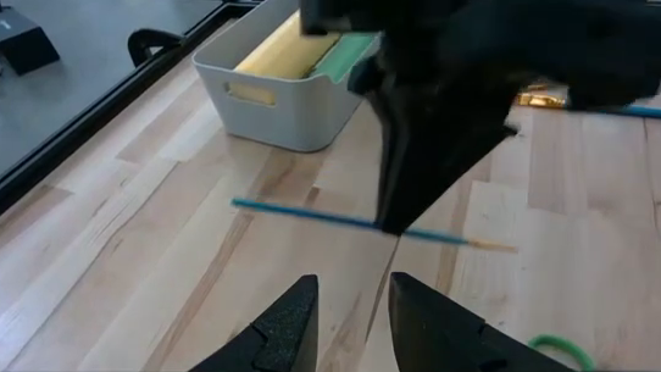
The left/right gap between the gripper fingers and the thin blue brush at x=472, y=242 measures 0.11 m to the right.
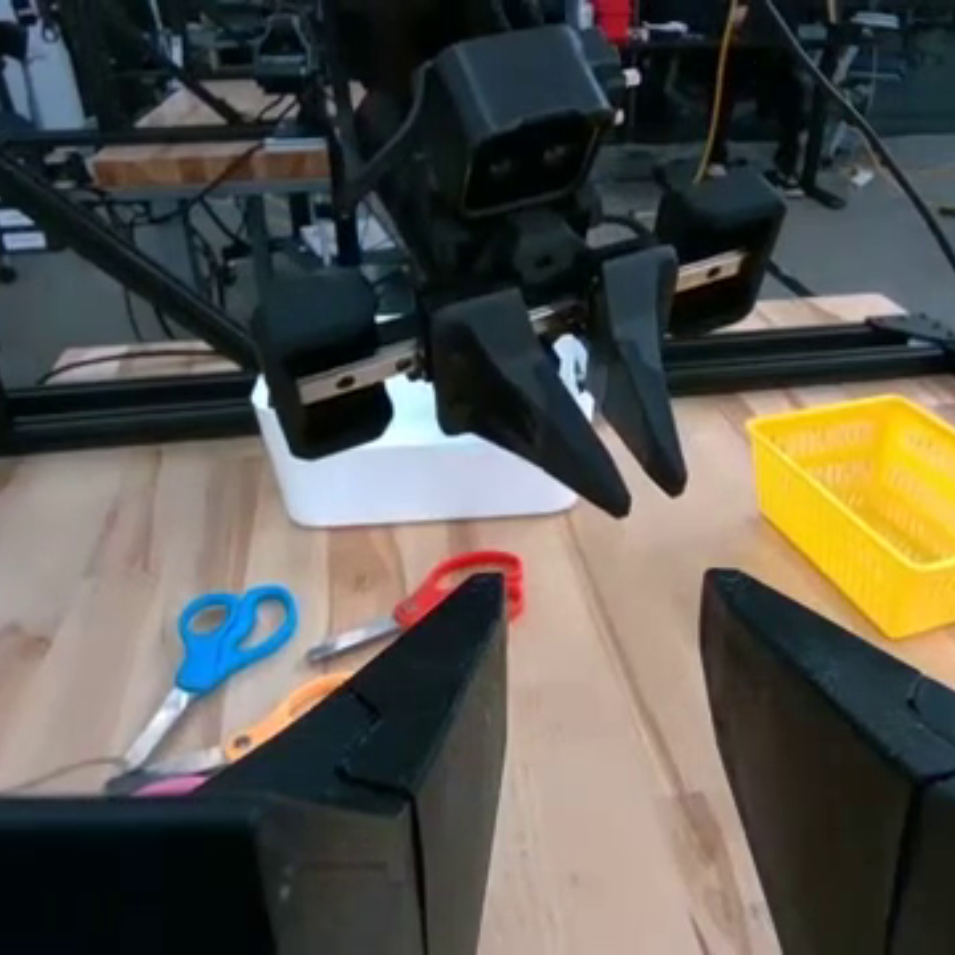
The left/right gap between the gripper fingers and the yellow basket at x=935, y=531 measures 0.22 m to the right.
